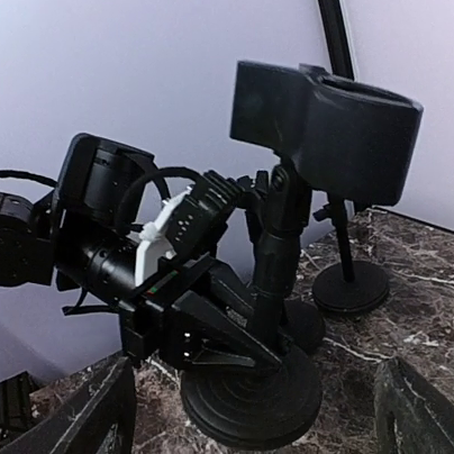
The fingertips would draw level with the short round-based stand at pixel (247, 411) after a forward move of 0.084 metres.
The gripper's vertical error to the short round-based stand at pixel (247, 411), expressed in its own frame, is 0.157 metres down.
